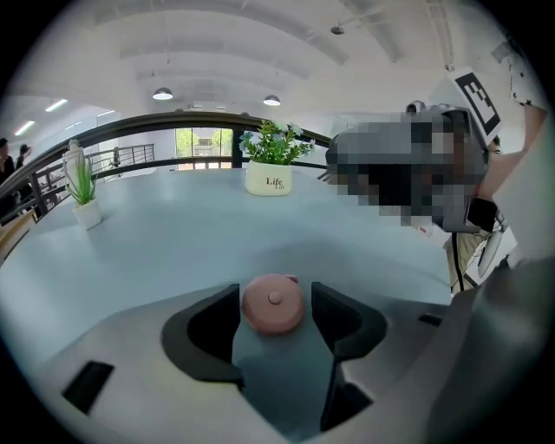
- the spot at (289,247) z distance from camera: 174 millimeters
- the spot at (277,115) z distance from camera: 4234 millimeters
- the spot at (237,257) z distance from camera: 145 millimeters
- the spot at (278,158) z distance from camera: 288 millimeters
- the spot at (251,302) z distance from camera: 88 millimeters
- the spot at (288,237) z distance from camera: 193 millimeters
